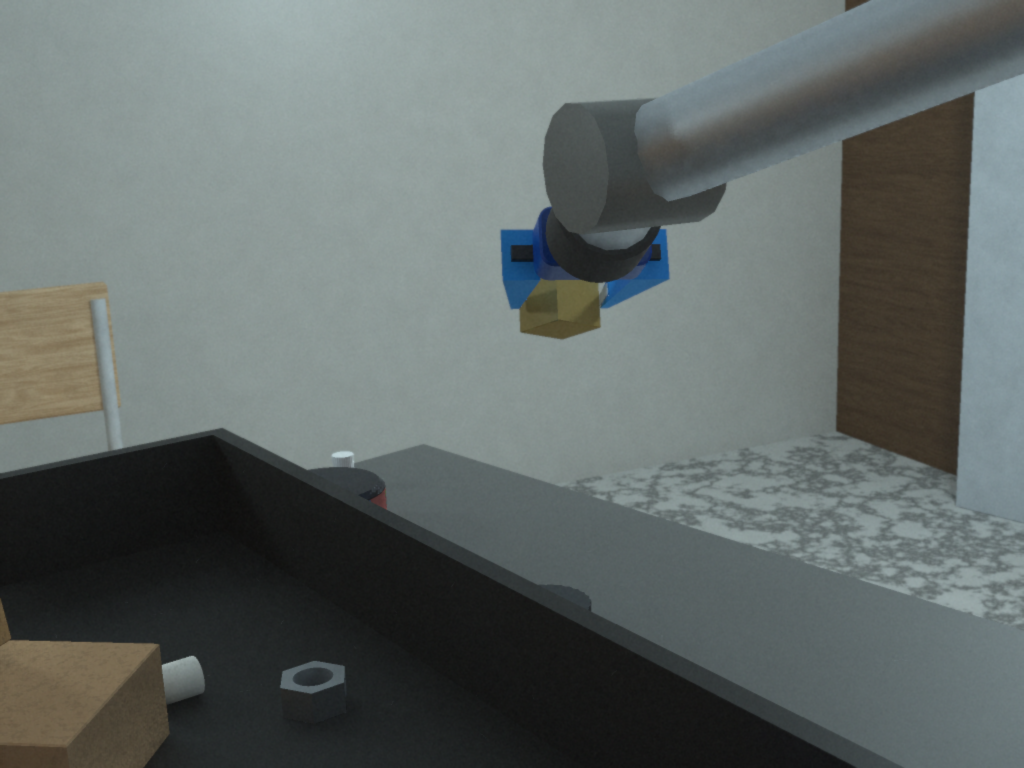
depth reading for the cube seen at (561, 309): 0.96 m
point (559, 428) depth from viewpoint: 3.84 m
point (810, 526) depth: 3.45 m
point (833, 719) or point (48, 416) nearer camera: point (833, 719)
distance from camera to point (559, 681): 0.61 m
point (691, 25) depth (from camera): 3.75 m
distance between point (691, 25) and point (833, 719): 3.34 m
